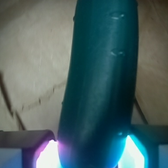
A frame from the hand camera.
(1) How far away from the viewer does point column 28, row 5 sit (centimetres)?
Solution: 12.2 cm.
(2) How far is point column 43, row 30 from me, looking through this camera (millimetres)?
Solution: 125 mm.
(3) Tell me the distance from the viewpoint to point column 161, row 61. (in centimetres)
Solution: 12.5 cm.
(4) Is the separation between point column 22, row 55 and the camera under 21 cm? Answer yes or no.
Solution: Yes.
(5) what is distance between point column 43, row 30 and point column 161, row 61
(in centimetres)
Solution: 10.6 cm.
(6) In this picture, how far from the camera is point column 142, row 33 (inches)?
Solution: 4.9 in.
